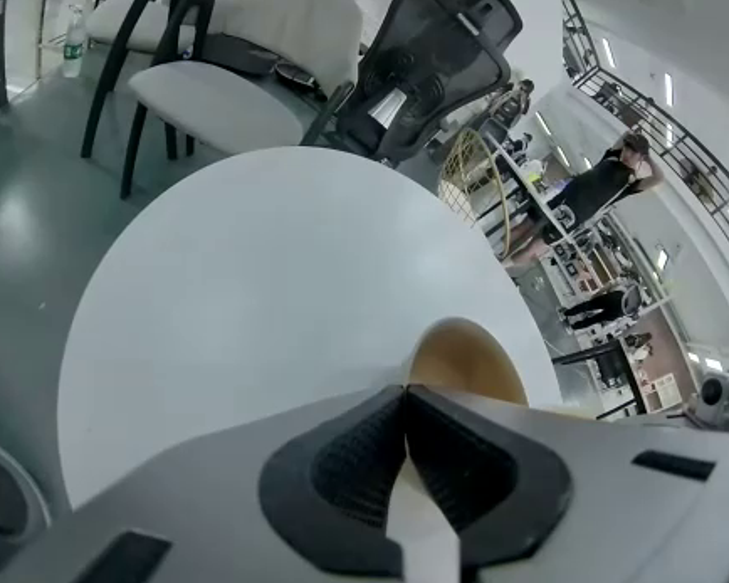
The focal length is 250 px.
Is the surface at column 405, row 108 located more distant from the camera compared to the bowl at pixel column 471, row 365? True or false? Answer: true
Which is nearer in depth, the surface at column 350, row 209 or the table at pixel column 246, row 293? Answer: the table at pixel column 246, row 293
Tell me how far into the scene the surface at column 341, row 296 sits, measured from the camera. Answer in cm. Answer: 18.5cm
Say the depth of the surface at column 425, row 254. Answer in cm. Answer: 27.0cm
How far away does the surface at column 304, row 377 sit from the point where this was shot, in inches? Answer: 5.7in
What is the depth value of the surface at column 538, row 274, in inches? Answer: 129.8in
